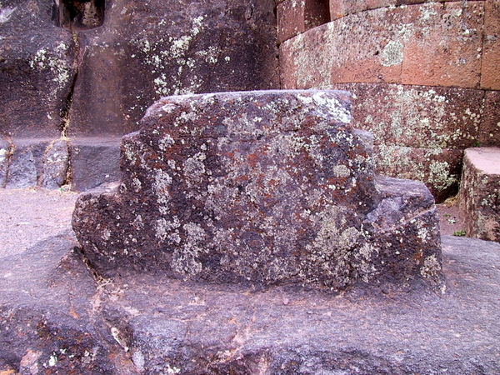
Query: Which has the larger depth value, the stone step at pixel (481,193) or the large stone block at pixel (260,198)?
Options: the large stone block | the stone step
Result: the stone step
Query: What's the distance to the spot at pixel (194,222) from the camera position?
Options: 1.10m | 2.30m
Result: 2.30m
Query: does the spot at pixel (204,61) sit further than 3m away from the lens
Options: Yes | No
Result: Yes
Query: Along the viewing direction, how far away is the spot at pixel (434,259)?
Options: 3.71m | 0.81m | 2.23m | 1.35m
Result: 2.23m
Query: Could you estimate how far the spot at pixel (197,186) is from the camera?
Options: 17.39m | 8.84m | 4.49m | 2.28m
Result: 2.28m
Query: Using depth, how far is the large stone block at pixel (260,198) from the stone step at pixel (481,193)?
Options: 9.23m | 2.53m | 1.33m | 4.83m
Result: 1.33m
